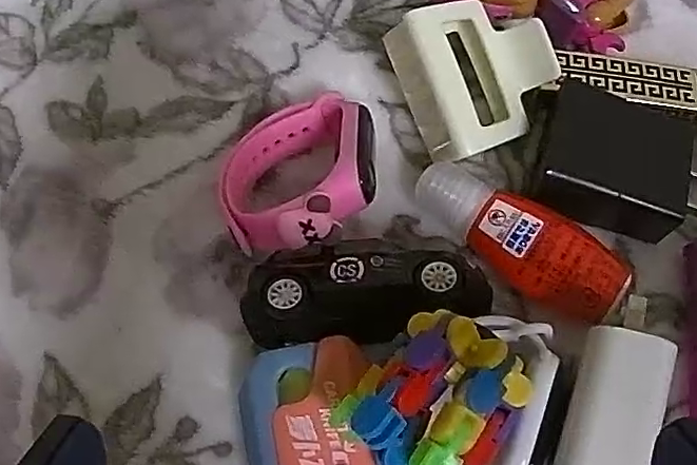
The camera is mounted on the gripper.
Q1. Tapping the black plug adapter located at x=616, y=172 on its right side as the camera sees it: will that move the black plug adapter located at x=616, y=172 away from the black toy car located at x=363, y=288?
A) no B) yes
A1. A

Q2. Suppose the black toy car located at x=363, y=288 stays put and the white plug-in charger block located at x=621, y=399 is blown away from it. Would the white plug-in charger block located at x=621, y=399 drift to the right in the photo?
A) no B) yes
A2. B

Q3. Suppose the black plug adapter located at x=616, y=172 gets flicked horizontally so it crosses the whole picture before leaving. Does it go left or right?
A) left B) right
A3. A

